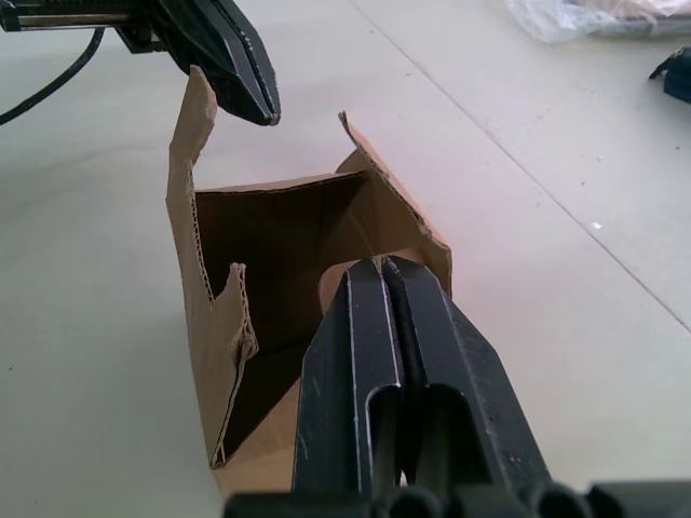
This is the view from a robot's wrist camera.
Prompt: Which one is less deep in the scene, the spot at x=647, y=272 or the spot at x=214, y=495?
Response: spot at x=214, y=495

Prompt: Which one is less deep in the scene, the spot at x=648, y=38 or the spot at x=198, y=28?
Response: spot at x=198, y=28

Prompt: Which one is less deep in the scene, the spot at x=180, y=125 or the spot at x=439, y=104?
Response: spot at x=180, y=125

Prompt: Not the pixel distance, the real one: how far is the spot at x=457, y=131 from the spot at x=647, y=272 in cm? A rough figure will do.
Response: 15

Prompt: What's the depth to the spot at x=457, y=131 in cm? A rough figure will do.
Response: 31

